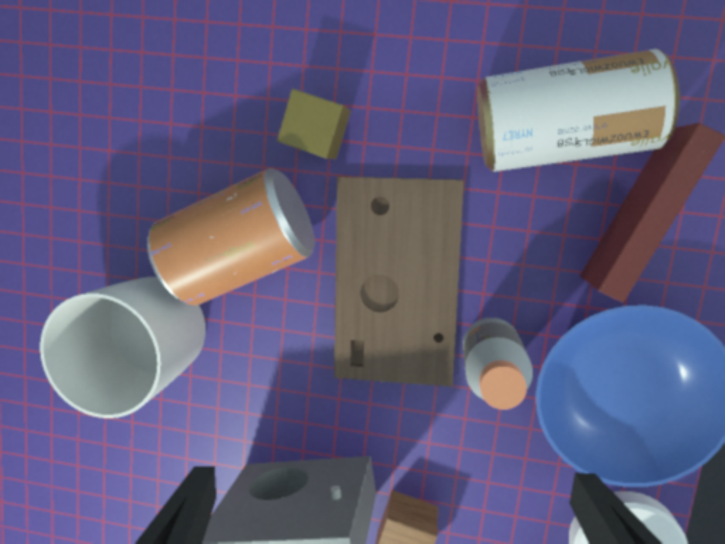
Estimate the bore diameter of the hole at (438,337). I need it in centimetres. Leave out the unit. 0.9
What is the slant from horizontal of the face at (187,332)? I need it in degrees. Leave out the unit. 87
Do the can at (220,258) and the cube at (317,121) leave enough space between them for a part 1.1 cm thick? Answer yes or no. yes
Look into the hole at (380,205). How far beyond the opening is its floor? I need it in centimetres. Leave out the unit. 0.7
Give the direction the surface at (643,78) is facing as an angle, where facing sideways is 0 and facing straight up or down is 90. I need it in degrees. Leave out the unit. 68
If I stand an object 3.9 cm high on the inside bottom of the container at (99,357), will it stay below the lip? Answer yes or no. yes
